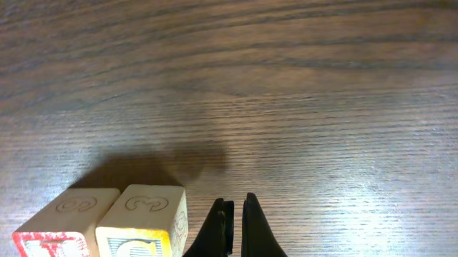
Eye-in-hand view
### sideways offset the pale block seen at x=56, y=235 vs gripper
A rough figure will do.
left 7 centimetres

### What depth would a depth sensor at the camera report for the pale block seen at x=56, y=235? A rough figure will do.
9 centimetres

